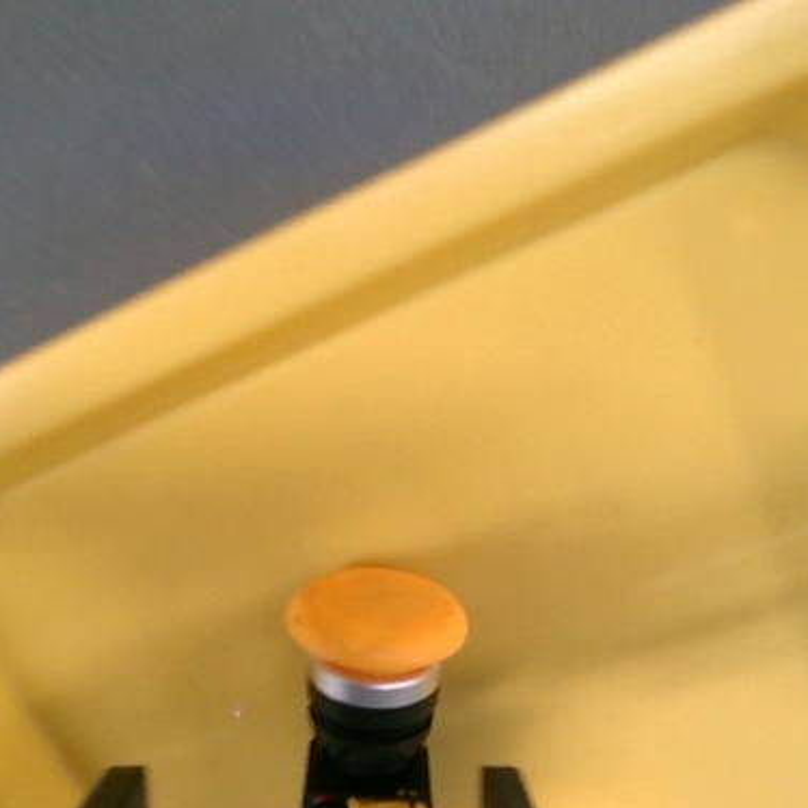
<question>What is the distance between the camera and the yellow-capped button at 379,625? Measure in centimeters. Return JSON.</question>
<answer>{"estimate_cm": 17.2}</answer>
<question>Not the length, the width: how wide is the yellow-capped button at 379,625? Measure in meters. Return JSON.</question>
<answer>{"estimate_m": 0.037}</answer>
